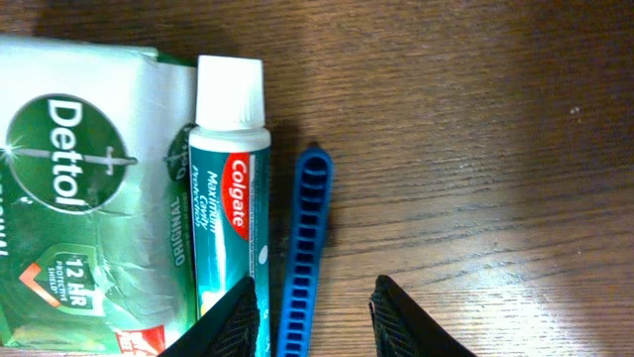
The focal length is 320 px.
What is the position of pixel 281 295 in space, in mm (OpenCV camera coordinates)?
(-13, 43, 119)

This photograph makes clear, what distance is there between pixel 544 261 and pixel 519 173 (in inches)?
1.37

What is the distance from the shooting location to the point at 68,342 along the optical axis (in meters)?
0.090

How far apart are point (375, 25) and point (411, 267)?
0.081 metres

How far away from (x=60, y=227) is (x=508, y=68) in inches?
5.13

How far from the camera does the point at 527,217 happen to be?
0.108 meters

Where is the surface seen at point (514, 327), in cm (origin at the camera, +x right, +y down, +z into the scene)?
(7.4, 5.6, 12.0)

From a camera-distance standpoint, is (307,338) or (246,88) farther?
(307,338)

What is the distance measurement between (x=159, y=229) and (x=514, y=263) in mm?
116

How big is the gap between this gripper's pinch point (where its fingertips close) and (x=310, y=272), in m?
0.014

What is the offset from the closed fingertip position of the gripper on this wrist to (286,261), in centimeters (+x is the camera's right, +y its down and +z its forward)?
(-0.9, -0.6, 1.4)

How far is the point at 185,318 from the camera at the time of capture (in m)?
0.098

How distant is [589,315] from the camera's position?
117 millimetres

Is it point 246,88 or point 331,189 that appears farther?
point 331,189

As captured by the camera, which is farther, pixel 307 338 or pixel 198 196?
pixel 307 338

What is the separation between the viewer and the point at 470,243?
111 millimetres

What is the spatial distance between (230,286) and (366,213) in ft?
0.161

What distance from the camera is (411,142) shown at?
10.3 centimetres

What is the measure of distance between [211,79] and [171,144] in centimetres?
1.9

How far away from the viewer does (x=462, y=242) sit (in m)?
0.111

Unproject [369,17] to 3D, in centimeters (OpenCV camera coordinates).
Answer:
(1.5, -4.7, 9.3)

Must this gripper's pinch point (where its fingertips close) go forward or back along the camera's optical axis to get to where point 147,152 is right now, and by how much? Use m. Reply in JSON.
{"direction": "back", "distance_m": 0.018}

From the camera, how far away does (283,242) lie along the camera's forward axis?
0.370ft

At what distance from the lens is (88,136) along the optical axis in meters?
0.074

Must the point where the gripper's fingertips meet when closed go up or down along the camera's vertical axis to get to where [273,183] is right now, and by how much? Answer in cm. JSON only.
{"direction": "up", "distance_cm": 3.2}
